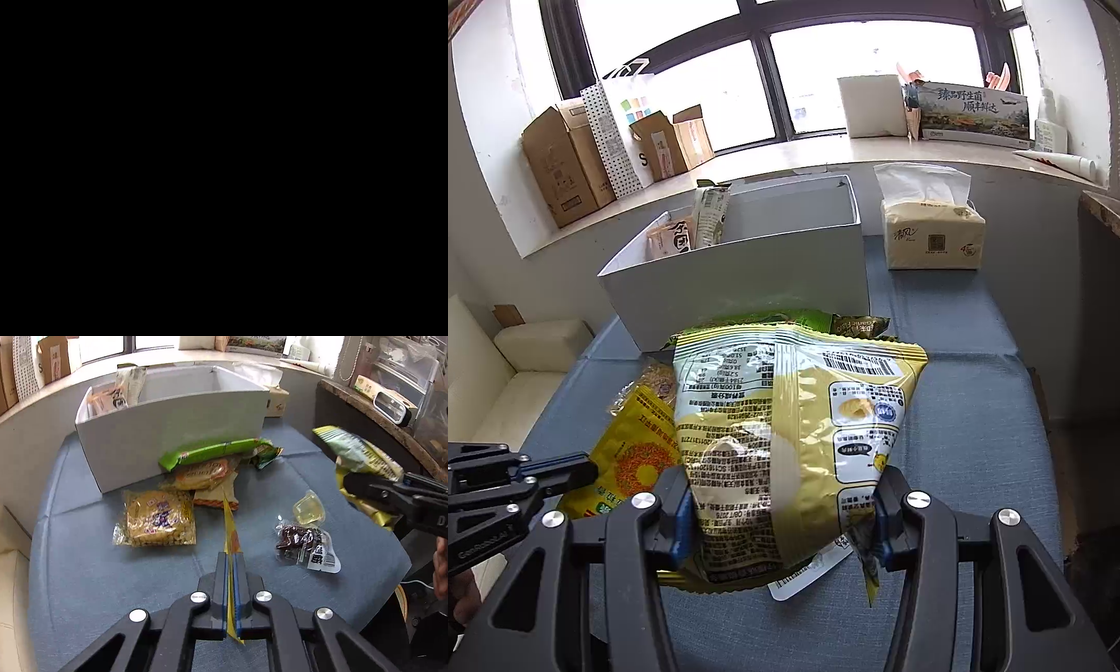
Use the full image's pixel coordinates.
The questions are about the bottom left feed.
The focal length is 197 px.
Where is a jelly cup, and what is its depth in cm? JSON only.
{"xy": [309, 508], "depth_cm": 24.2}
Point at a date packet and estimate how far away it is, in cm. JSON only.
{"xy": [304, 541], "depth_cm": 22.1}
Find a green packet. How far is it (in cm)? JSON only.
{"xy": [214, 452], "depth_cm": 23.1}
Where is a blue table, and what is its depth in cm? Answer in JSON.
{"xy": [90, 574], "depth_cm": 17.5}
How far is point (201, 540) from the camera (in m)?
0.225
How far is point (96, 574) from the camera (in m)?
0.176
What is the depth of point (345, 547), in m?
0.239
